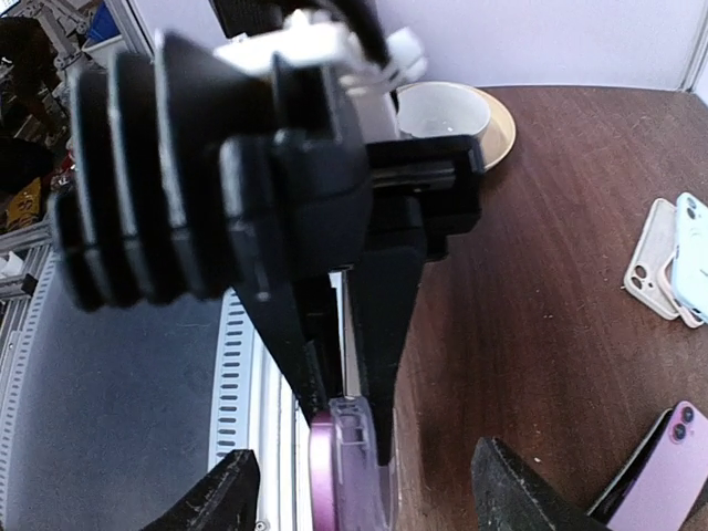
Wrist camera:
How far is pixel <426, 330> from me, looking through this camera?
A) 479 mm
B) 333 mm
B
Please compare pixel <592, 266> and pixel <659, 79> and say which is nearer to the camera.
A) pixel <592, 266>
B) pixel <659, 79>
A
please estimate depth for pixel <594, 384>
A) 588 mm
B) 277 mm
B
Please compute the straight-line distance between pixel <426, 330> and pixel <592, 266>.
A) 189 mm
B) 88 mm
A
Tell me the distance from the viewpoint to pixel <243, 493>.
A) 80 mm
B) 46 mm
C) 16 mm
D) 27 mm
A
